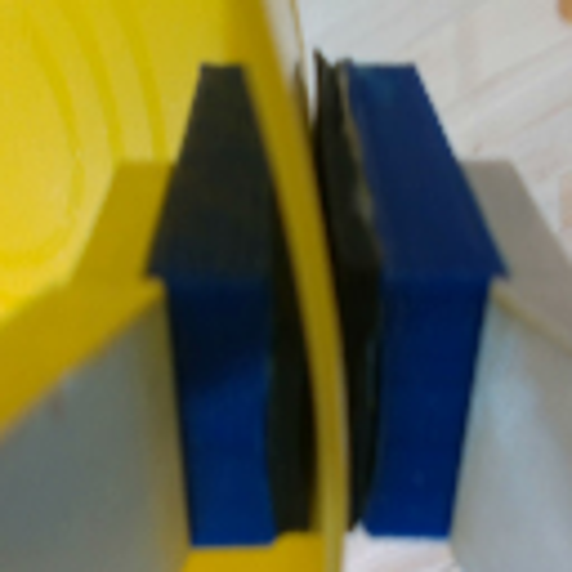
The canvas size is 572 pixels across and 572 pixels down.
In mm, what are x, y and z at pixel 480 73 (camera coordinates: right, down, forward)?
(123, -100, 352)

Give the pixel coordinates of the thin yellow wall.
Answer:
[315,292]

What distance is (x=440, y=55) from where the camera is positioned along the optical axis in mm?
347

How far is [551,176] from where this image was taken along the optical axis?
0.381m

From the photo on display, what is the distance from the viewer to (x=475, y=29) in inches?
13.45

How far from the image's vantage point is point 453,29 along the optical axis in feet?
1.118

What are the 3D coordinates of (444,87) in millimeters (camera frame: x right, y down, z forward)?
(101, -94, 354)

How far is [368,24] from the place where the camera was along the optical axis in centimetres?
33.6

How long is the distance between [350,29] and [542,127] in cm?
14.0

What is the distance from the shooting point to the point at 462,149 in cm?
37.1

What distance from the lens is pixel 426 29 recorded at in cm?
34.0

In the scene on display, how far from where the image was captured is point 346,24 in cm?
33.5
